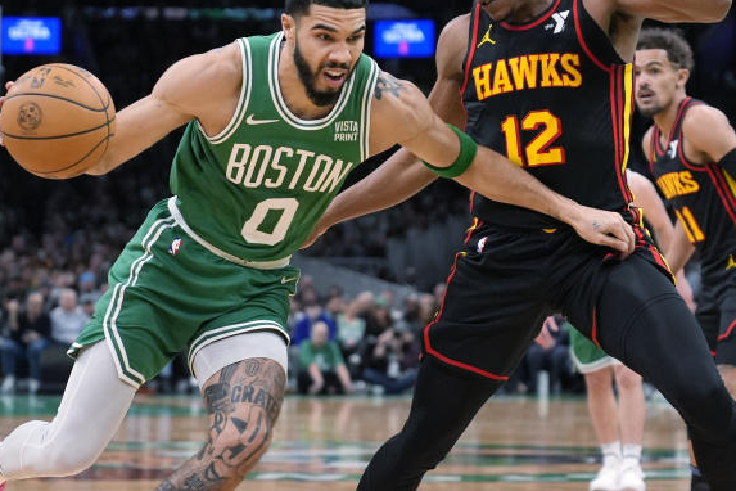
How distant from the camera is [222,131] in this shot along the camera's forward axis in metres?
4.67

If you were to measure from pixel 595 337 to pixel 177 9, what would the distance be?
30.7 meters

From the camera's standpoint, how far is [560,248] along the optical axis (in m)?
5.02

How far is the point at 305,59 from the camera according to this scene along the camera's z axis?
4.63m

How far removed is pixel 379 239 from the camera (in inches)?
1205

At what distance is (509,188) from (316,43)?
2.66ft

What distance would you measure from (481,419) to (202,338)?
1227cm

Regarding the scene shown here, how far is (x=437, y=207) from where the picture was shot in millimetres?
32608

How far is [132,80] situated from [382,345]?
1409cm

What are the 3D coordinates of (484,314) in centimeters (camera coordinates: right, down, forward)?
(38, 22, 506)

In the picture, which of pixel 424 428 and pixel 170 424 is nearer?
pixel 424 428

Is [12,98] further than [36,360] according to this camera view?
No

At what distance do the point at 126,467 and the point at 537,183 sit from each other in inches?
246

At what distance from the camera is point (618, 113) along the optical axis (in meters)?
5.14

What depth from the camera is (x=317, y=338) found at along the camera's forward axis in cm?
2070

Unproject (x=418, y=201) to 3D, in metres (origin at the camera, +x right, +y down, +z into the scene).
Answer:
(1.07, -0.95, 33.15)

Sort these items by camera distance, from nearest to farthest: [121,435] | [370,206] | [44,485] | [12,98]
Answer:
[12,98]
[370,206]
[44,485]
[121,435]

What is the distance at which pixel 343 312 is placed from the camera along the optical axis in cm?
2197

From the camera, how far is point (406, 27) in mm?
35157

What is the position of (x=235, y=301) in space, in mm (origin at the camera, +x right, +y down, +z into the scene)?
(-410, 173, 4767)

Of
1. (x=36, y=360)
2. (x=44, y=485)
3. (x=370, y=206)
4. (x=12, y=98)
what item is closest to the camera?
(x=12, y=98)

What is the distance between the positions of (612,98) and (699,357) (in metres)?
0.97
